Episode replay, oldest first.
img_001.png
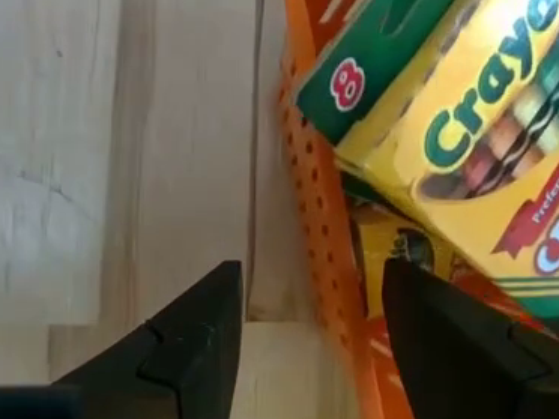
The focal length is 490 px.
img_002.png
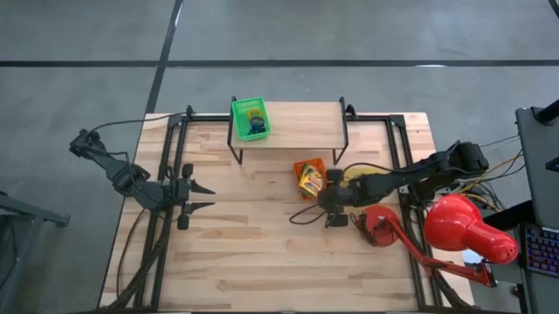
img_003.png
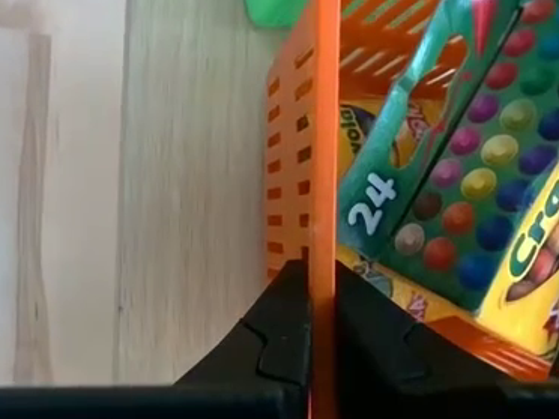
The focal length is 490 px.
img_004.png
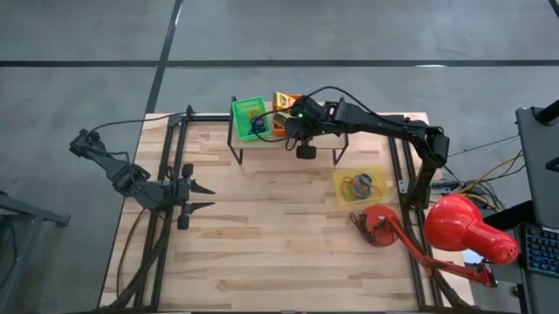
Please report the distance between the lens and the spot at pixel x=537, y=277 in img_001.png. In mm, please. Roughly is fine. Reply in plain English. That's 112 mm.
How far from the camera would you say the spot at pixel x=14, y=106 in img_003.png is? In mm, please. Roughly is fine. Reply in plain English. 268 mm from the camera.
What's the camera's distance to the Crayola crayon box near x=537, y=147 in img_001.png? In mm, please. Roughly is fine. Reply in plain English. Roughly 98 mm from the viewpoint.
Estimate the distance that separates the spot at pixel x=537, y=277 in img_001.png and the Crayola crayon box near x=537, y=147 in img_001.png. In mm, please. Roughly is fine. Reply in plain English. Just about 32 mm.
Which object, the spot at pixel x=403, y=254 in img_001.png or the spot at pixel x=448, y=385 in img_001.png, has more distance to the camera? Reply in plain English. I'd go with the spot at pixel x=403, y=254 in img_001.png.
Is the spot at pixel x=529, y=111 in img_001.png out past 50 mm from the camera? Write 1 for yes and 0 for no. 1
